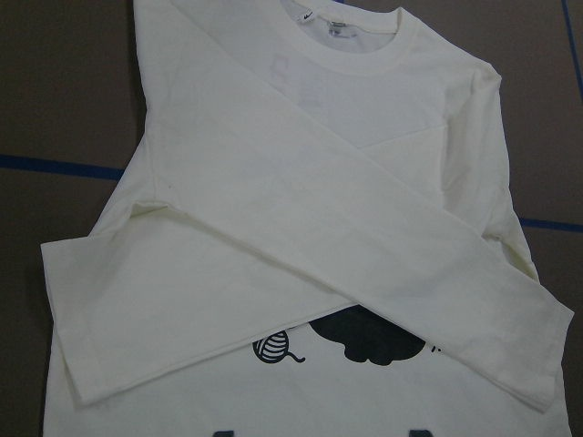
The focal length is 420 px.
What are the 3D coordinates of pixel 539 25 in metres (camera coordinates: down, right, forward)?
(-0.286, 0.363, 0.617)

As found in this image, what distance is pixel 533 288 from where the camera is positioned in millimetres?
461

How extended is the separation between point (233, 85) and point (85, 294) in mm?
223

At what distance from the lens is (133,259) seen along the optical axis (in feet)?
1.06

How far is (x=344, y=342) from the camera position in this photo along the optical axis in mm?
373

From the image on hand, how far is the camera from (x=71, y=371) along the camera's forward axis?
286 millimetres

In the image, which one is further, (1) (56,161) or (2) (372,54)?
(2) (372,54)

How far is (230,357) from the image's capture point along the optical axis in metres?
0.33

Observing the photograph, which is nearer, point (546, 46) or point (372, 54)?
point (372, 54)

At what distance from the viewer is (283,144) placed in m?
0.40

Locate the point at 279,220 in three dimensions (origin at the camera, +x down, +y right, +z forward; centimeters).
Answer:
(0.0, -1.1, 37.6)

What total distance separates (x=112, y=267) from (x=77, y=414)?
10.1 cm

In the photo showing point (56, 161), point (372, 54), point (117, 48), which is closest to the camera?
point (56, 161)

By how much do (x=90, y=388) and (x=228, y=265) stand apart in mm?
130

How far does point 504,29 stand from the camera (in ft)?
1.91

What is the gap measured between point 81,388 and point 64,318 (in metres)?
0.05

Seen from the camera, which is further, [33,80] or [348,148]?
[348,148]

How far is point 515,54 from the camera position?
1.891 ft

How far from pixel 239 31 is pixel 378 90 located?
16.0cm

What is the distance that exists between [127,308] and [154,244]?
52mm

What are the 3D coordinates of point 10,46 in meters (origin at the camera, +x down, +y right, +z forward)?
(-0.137, -0.221, 0.330)

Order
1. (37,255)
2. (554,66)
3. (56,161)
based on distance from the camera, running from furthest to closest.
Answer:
1. (554,66)
2. (56,161)
3. (37,255)

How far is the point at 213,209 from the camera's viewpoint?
0.36 m
